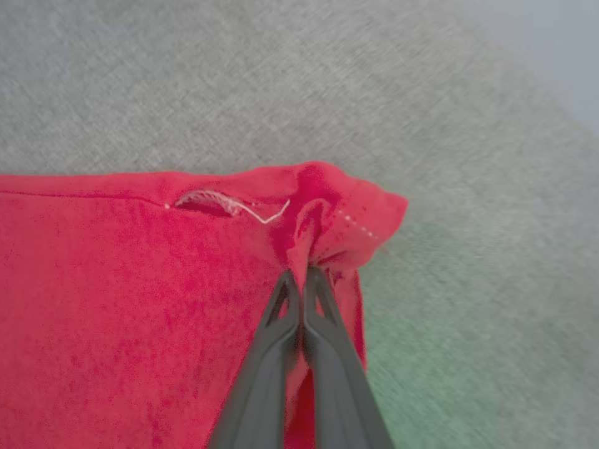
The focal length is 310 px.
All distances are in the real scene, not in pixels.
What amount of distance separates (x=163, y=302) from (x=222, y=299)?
0.023 meters

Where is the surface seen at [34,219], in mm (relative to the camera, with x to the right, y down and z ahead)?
(-109, -2, 122)

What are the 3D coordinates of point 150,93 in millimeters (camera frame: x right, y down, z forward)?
(-68, -60, 139)

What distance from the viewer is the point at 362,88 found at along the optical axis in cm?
15.1

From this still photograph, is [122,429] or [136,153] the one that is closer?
[122,429]

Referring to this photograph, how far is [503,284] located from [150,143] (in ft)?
0.562

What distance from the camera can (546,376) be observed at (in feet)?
0.451

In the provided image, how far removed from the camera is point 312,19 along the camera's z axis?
0.509ft

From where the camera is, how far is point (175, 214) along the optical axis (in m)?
0.126

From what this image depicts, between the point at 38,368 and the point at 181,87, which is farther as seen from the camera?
the point at 181,87

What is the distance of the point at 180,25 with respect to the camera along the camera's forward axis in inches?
5.75

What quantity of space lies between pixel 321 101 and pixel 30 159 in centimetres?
13.3

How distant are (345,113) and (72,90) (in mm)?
127

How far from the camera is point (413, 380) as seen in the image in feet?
0.426

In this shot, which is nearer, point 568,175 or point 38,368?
point 38,368

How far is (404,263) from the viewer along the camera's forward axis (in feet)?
0.450

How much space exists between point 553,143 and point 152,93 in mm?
187

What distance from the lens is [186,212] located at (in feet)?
0.415

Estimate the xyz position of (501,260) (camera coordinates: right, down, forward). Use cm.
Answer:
(9.3, 1.7, 14.4)

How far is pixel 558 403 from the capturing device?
13.6cm

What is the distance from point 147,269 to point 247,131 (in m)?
0.073
